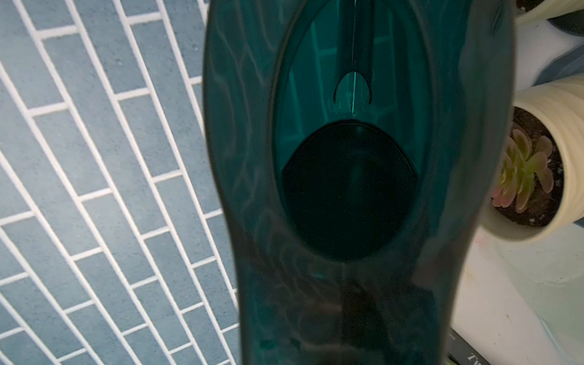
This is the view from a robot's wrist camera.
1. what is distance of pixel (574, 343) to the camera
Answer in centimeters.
Roughly 27.9 cm.
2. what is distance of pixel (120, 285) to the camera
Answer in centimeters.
Roughly 43.7 cm.
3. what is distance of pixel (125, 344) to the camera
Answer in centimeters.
Roughly 45.9 cm.
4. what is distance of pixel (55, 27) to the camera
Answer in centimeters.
Roughly 35.3 cm.
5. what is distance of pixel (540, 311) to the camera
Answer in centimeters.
Roughly 31.3 cm.
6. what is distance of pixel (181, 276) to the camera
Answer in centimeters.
Roughly 45.5 cm.
